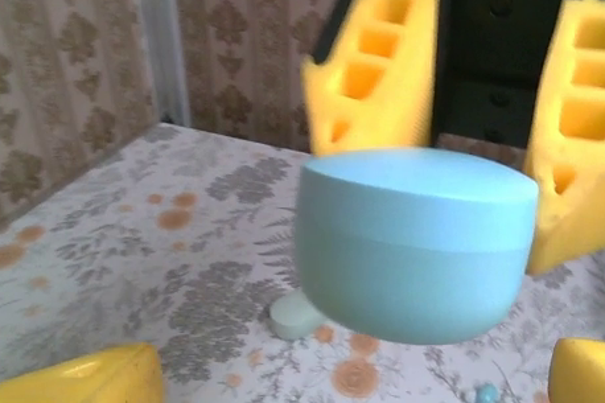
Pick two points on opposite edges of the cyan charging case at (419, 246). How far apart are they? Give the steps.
Real size ≈ 3.6 cm
Edges: (295, 234), (527, 257)
Size in pixels = √((527 - 295)² + (257 - 234)²) = 233 px
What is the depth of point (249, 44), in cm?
79.4
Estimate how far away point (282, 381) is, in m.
0.440
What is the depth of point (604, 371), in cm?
7.6
